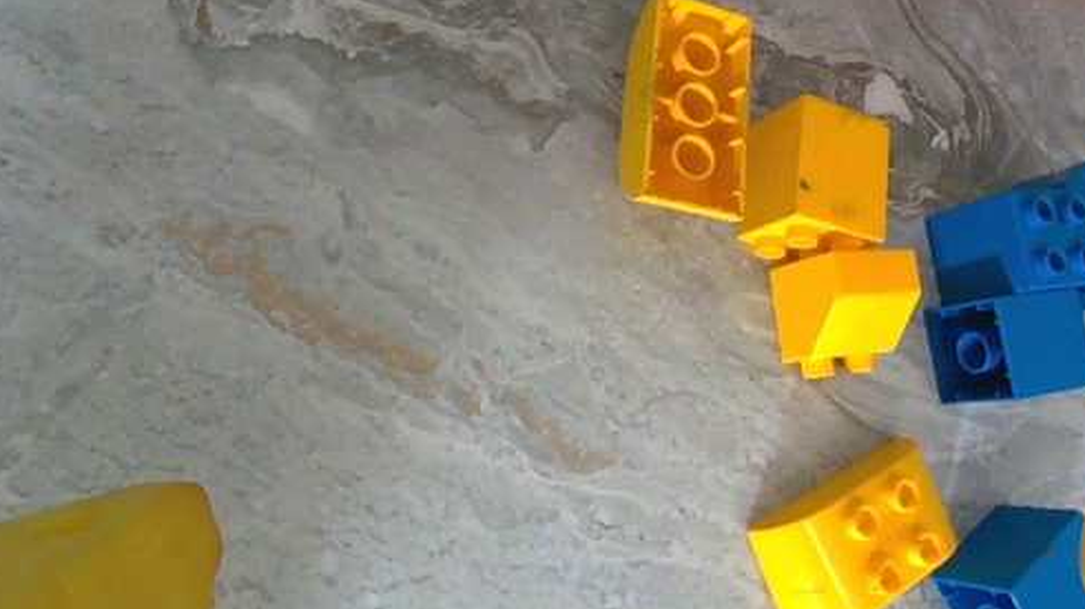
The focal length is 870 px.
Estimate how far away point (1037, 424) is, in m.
0.30
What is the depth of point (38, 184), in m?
0.19
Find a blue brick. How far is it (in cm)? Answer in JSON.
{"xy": [1013, 590], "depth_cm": 24.3}
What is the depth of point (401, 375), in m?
0.22
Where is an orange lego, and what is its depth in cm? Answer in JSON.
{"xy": [855, 541], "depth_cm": 23.7}
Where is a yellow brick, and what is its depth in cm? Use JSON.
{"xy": [815, 176], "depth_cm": 24.8}
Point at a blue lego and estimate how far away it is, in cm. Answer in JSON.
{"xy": [1057, 231], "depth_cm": 27.6}
